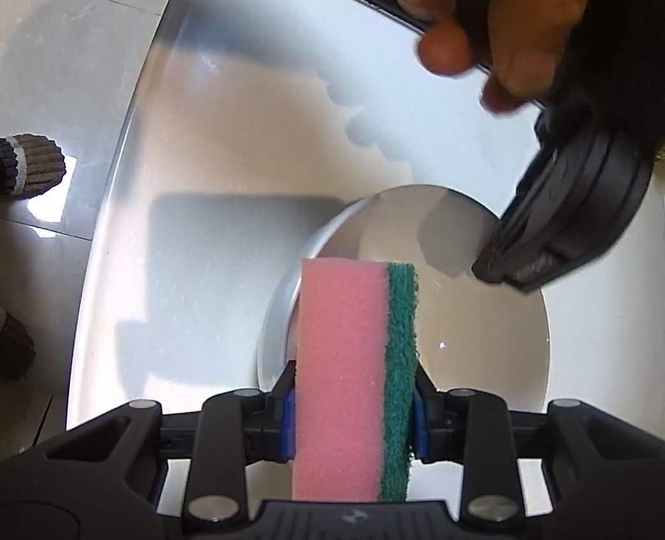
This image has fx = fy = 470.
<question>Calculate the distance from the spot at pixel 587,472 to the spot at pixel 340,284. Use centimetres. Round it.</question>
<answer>Roughly 7 cm.</answer>
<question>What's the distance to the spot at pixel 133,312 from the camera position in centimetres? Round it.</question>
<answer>Roughly 21 cm.</answer>
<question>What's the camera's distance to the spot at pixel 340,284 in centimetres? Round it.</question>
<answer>Roughly 12 cm.</answer>
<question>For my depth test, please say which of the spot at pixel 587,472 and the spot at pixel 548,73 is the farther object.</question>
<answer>The spot at pixel 548,73.</answer>
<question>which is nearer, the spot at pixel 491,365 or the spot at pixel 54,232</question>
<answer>The spot at pixel 491,365.</answer>
